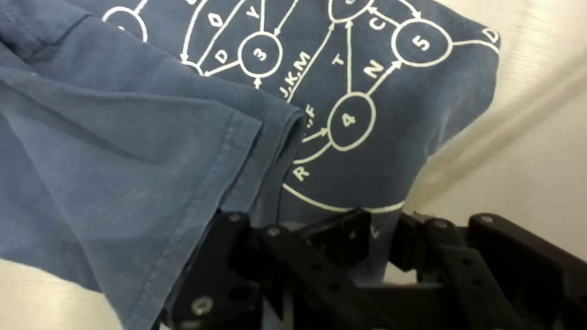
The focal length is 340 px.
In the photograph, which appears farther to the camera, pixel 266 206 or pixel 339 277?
pixel 266 206

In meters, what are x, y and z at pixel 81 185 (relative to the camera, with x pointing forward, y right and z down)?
(0.169, -0.107, 0.010)

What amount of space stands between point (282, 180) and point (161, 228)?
66mm

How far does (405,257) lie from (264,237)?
4.6 centimetres

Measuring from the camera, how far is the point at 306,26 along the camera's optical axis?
7.02 inches

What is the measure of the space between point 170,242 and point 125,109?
0.231 ft

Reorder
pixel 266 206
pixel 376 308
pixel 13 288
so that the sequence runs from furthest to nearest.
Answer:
pixel 13 288 > pixel 266 206 > pixel 376 308

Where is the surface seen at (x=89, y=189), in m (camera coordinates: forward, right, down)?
(0.169, -0.103, 0.011)

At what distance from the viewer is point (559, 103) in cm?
27.4

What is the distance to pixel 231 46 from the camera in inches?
7.21

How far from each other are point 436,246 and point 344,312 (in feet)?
0.145

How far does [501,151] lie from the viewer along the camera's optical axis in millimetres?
270

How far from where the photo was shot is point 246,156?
173 millimetres

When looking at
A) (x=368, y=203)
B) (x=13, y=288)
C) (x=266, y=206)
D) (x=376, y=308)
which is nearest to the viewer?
(x=376, y=308)

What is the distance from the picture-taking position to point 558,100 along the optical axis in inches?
10.76

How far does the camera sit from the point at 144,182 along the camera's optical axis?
6.80 inches

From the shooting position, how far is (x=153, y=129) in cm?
17.1

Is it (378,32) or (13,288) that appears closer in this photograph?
(378,32)

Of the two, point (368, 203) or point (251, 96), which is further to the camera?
point (251, 96)

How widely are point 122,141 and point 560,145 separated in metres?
0.327

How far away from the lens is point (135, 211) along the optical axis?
17.1cm

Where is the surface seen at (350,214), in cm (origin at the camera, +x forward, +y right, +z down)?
(13.4, 2.2, 1.9)

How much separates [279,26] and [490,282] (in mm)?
152
